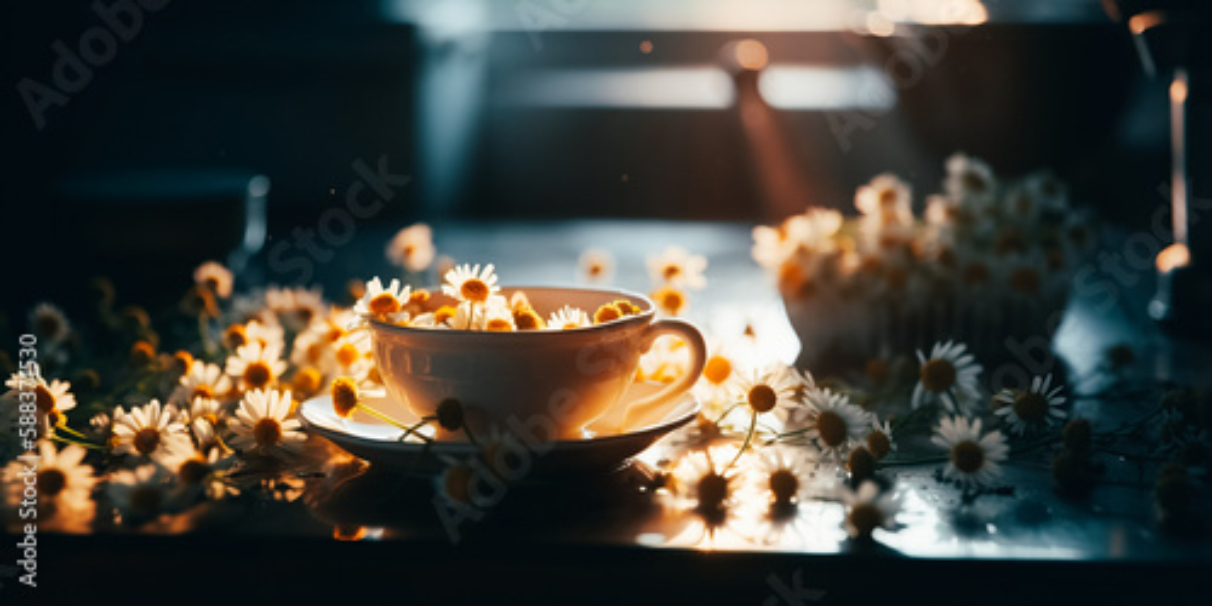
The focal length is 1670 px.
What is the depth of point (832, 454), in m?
0.658
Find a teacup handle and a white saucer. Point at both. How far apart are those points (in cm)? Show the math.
Teacup handle: pixel (677, 384), depth ≈ 65.0 cm
White saucer: pixel (541, 456), depth ≈ 59.5 cm
Offset in the image plane ≈ 5.6 cm
Depth offset = 65.0 − 59.5 = 5.5 cm
Distance = √(offset in the image plane² + depth offset²) = √(5.6² + 5.5²) = 7.8 cm
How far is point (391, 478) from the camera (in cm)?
63.1
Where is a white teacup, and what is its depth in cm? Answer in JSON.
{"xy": [534, 367], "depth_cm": 60.2}
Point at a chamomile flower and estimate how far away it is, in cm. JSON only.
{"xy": [149, 432], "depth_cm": 64.2}
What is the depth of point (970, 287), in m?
0.852
